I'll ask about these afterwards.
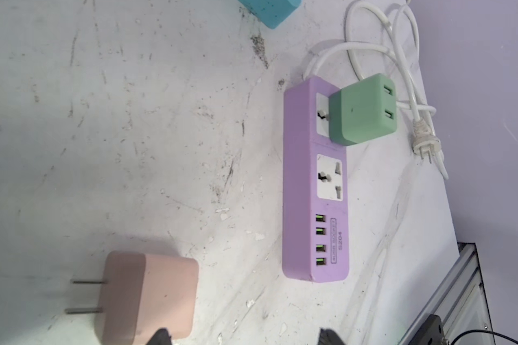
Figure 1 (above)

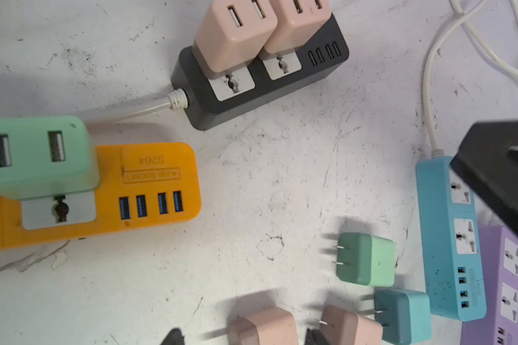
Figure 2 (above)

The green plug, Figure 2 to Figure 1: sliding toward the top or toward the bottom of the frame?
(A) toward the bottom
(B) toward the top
B
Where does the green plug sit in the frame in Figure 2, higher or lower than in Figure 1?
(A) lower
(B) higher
A
